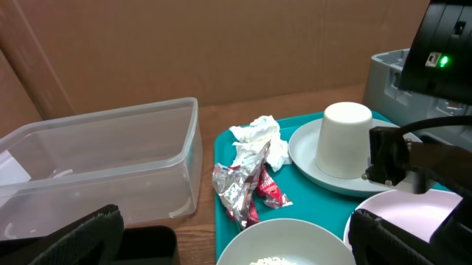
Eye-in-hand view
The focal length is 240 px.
Is the white cup near (x=343, y=150) at a distance of less than 20in from the tips of the gripper fingers?
Answer: yes
does the foil wrapper near (x=234, y=179) fall within 10in of gripper tips
Answer: yes
